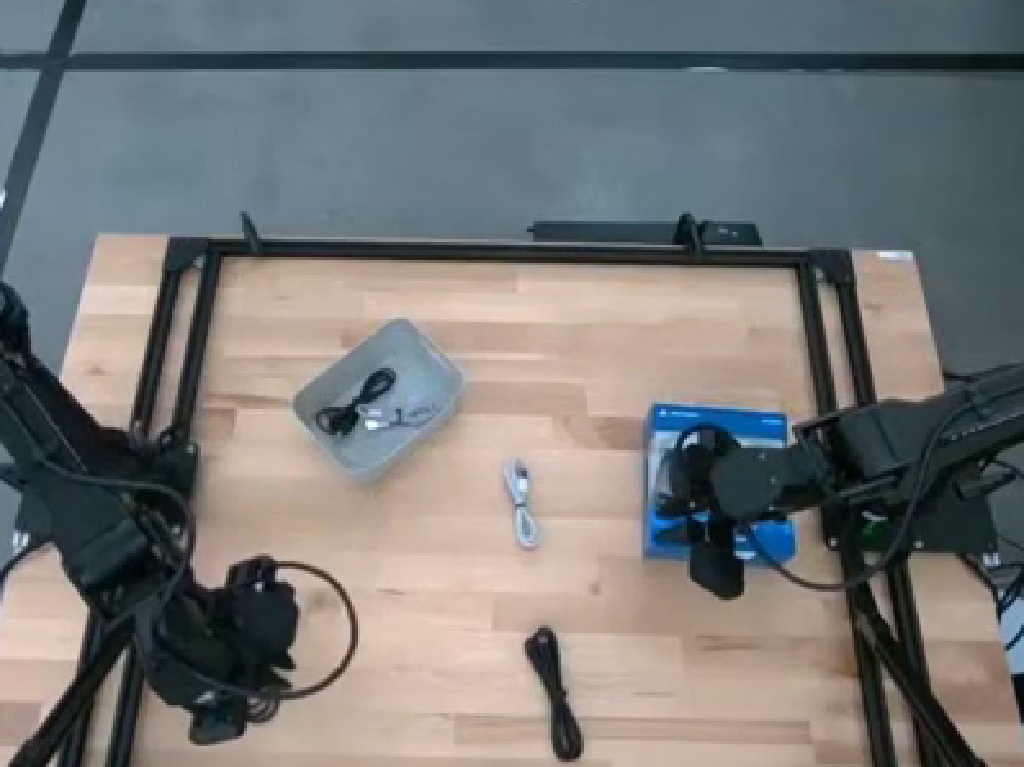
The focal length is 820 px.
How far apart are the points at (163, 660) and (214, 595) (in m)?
0.120
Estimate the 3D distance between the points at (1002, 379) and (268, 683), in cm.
72.6
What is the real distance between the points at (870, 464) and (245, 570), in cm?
60.4
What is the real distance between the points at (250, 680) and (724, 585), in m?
0.458
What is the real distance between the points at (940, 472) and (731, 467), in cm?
30.1
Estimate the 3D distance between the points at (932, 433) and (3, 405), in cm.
78.2
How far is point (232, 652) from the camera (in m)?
0.741
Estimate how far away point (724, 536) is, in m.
0.825
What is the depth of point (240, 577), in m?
0.828
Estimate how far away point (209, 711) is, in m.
0.728
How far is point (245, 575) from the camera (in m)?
0.827
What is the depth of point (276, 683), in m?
0.809
